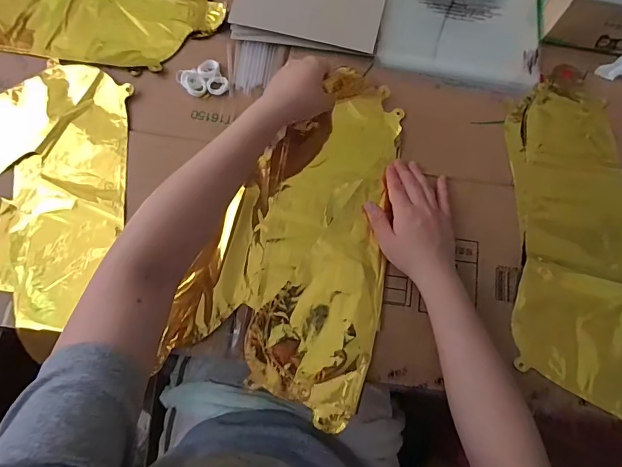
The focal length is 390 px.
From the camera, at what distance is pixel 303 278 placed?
447mm

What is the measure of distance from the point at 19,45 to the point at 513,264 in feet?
2.27

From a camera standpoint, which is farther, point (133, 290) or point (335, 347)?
point (335, 347)

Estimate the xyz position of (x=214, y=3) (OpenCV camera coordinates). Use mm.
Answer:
(-131, -311, 530)

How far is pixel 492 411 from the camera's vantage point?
0.38 meters

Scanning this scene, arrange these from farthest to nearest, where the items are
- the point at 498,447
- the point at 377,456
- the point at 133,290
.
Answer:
the point at 377,456
the point at 498,447
the point at 133,290

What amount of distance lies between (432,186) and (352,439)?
14.24 inches

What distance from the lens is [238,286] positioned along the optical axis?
1.465 feet

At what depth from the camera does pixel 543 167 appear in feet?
1.59

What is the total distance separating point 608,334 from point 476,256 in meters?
0.17

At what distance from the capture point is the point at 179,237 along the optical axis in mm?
352

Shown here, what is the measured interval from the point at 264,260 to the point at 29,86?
0.37 metres

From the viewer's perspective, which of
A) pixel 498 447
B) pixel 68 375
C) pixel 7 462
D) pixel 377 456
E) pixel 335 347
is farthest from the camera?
pixel 377 456

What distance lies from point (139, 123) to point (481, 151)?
0.43 metres

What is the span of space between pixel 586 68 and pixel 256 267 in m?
0.52

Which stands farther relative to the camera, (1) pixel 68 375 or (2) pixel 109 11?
(2) pixel 109 11

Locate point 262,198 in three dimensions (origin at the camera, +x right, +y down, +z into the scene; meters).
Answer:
(-0.058, -0.042, 0.470)

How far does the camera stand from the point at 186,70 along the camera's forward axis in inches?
19.97

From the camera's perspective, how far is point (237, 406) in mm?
543

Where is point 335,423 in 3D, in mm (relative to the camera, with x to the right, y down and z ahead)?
(26, 199, 410)

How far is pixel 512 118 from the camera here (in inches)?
19.94

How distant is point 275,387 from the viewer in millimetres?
425

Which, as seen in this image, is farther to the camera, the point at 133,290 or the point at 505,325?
the point at 505,325
